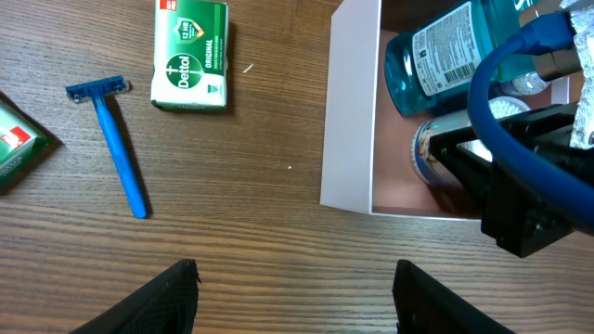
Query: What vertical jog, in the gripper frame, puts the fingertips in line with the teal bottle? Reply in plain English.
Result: Relative to where the jaws point in the wrist view, the teal bottle is 4.9 cm up.
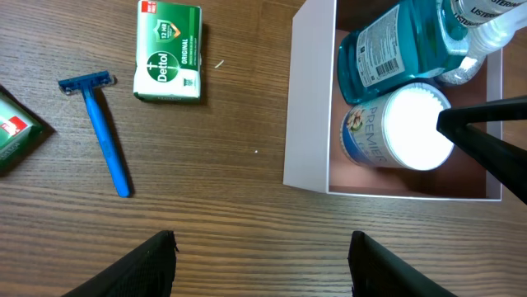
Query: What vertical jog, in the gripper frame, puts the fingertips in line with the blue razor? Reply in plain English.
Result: Relative to where the jaws point in the wrist view, the blue razor is 2.2 cm up.
